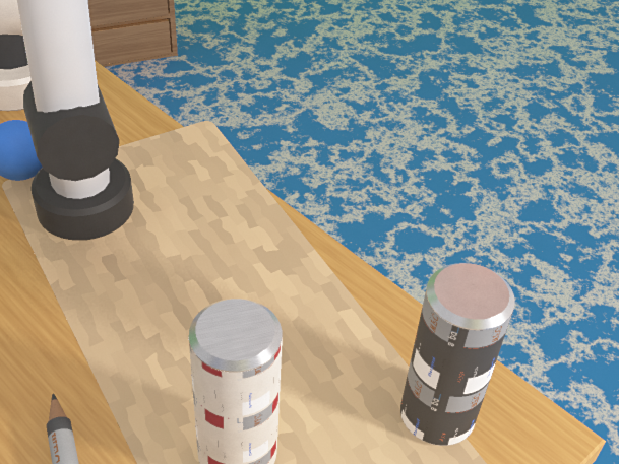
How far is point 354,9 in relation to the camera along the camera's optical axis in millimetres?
2702

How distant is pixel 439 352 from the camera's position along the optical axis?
0.52 m

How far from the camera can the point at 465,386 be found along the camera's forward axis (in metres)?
0.54

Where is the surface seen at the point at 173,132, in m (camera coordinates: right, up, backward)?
(-0.131, 0.096, -0.822)

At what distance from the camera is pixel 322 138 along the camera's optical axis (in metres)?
2.23

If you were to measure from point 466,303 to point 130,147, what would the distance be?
0.41 meters

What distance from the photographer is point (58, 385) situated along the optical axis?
609 mm

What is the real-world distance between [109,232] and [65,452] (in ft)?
0.71

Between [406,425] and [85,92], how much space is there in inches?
13.27

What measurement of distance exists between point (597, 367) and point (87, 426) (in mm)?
1373

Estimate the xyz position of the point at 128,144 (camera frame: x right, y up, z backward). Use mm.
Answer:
(-171, 83, -806)

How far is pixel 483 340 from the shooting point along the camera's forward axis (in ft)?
1.66

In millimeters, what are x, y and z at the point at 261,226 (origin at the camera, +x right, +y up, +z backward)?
(-41, 4, -735)

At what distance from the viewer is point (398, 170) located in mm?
2150

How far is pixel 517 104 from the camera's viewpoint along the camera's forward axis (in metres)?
2.38

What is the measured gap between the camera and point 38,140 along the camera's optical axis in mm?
634
